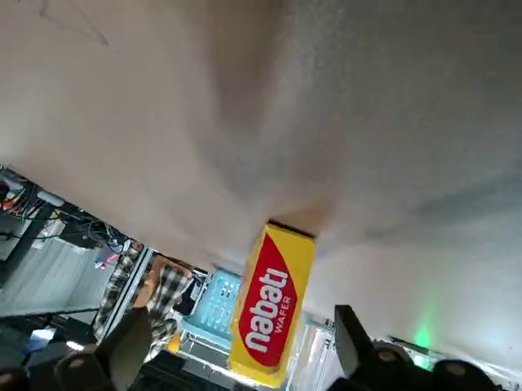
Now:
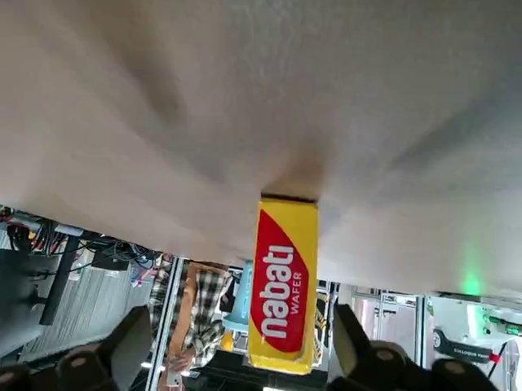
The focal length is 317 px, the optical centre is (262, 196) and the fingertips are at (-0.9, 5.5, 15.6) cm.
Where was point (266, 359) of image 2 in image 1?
[243, 368]
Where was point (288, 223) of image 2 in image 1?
[288, 251]
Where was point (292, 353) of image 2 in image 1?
[269, 367]
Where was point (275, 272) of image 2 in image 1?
[268, 292]
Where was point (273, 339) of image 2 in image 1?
[255, 351]
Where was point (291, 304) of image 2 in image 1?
[276, 323]
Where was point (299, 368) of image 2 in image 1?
[271, 382]
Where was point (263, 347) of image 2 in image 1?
[244, 356]
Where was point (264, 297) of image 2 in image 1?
[253, 313]
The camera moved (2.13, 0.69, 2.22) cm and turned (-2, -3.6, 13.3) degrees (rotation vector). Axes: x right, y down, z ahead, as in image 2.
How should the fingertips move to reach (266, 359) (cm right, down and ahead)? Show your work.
Match in image 1: (243, 368)
Lens distortion: small
Corrected for the turn = (243, 368) rotated by (2, 3.6, -13.3) degrees = (301, 352)
Shift in x = 301 - 266 = 35 px
Pixels from centre = 301 - 262 = 39 px
Depth = (focal length × move right - pixels from centre × move ahead) / shift = (317 × 2.13 - 39 × 2.22) / 35 = (675.21 - 86.58) / 35 = 588.63 / 35 = 16.8 cm
Right of the camera = (x - centre x) × depth / focal length = (266 - 262) × 16.8 / 317 = 0.2 cm
Down from the camera = (y - centre y) × depth / focal length = (359 - 196) × 16.8 / 317 = 8.6 cm
Offset = (right, down, depth) - fingertips = (0.2, 8.6, 16.8) - (-0.9, 5.5, 15.6) = (1.1, 3.1, 1.2) cm
If I closed now, would that point be between the fingertips? no
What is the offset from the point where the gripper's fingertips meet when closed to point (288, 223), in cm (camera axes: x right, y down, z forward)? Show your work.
Match in image 1: (288, 251)
Lens distortion: small
Corrected for the turn = (288, 251) rotated by (2, 3.6, -13.3) degrees = (319, 230)
Shift in x = 319 - 288 = 31 px
Pixels from centre = 319 - 262 = 57 px
Depth = (focal length × move right - pixels from centre × move ahead) / shift = (317 × 2.13 - 57 × 2.22) / 31 = (675.21 - 126.54) / 31 = 548.67 / 31 = 17.7 cm
Right of the camera = (x - centre x) × depth / focal length = (288 - 262) × 17.7 / 317 = 1.5 cm
Down from the camera = (y - centre y) × depth / focal length = (223 - 196) × 17.7 / 317 = 1.5 cm
Offset = (right, down, depth) - fingertips = (1.5, 1.5, 17.7) - (-0.9, 5.5, 15.6) = (2.4, -4.0, 2.1) cm
If I closed now, would that point be between the fingertips? no
